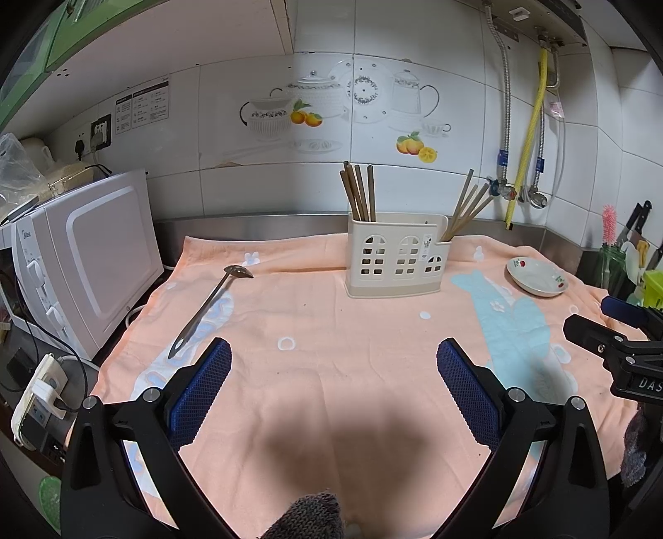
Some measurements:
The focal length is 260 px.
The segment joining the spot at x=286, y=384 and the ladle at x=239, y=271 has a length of 27 centimeters.
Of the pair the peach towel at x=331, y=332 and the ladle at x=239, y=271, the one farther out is the ladle.
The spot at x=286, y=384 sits 28 centimeters from the camera.
